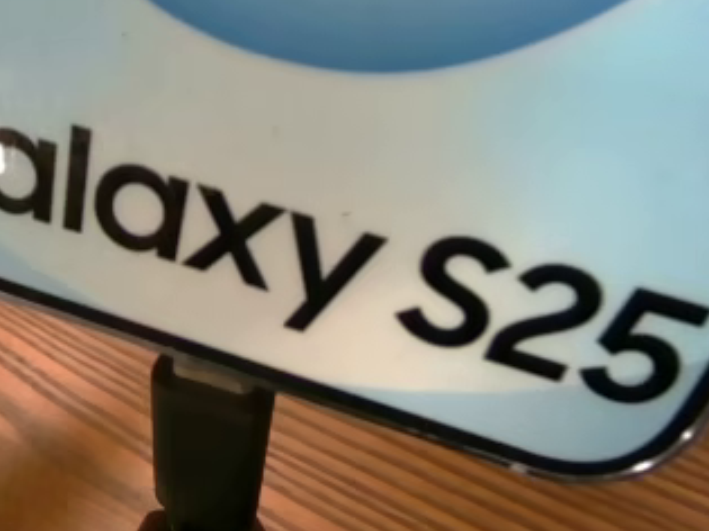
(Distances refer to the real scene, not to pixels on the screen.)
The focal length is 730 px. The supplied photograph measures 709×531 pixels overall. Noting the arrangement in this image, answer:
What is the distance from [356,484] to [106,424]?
134 millimetres

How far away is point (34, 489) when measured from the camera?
379 millimetres

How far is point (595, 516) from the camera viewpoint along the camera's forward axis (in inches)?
11.75

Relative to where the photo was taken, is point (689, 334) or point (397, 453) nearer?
point (689, 334)

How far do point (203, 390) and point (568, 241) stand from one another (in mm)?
44

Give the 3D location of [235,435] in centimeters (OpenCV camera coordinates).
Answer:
(-1.3, 1.9, 8.0)

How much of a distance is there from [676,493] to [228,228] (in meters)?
0.281

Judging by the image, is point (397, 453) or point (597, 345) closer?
point (597, 345)

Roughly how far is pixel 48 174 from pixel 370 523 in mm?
299

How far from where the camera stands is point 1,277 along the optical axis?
5.6 cm

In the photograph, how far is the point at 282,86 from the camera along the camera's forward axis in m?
0.048

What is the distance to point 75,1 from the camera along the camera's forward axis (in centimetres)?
4.8

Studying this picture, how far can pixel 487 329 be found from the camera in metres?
0.053

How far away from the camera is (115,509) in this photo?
36.4cm

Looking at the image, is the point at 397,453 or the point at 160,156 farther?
the point at 397,453

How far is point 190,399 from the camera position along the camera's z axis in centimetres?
7.9

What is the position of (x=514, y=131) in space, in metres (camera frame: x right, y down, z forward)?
(0.010, -0.008, 0.049)

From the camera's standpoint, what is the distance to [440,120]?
0.160ft

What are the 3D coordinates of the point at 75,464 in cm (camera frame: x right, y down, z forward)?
(-14.9, 10.7, 36.9)

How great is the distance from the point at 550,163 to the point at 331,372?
2.1 centimetres
